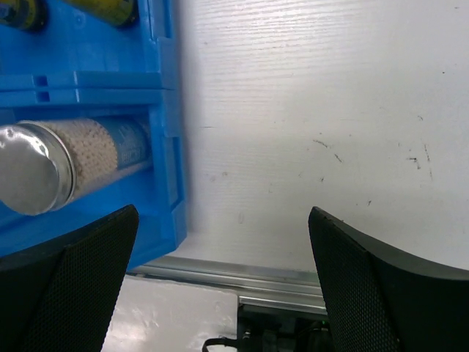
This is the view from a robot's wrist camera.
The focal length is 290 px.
- Where does the jar located at column 54, row 161 sit laterally compared with the fingertips? Use inches.
- 4.0 inches to the left
- would 0.7 inches of forward travel leave the gripper short of the jar located at column 54, row 161
Yes or no?
- yes
- Along the gripper's pointing direction, how far is the fingertip plane from the blue bin located at column 82, row 83? Use inches.
- about 3.8 inches
- how much to nudge the hand left or right for the blue bin located at column 82, row 83
Use inches.
- 4.0 inches to the left
